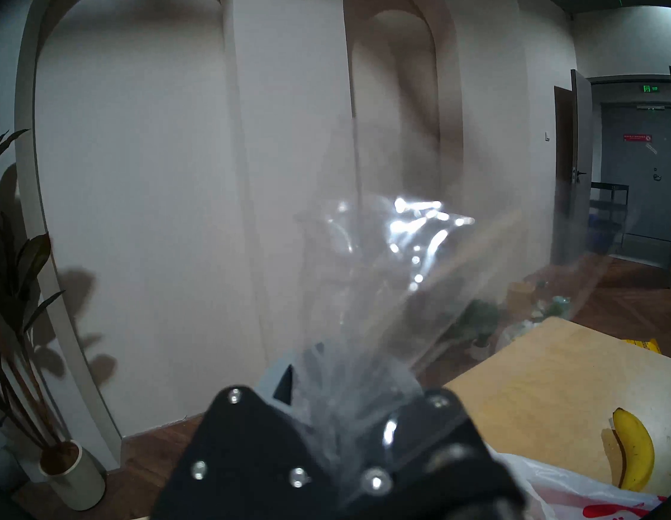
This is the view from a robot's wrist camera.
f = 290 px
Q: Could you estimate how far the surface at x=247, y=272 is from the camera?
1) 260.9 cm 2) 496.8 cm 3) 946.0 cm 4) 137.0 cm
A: 4)
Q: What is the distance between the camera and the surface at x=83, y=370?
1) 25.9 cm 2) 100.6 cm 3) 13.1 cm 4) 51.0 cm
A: 2)
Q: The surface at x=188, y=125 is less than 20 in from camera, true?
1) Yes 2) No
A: 2)
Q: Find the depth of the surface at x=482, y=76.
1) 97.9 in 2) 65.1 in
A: 2)
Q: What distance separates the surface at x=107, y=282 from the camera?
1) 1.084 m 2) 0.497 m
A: 1)
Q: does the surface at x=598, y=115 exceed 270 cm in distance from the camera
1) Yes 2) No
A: 1)
